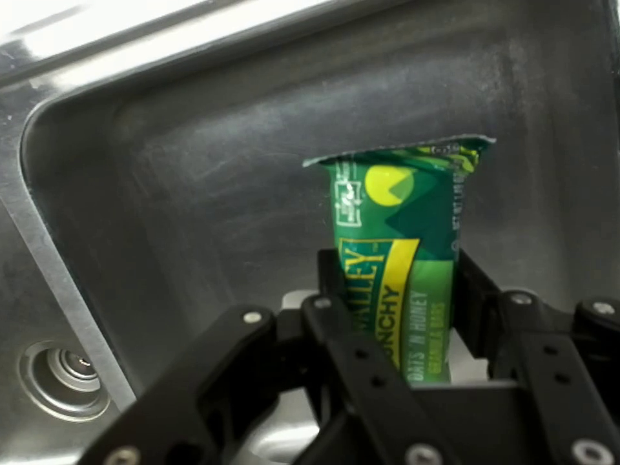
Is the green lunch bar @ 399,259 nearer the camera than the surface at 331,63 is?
Yes.
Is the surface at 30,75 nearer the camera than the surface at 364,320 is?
No.
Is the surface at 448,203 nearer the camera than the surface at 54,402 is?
Yes.
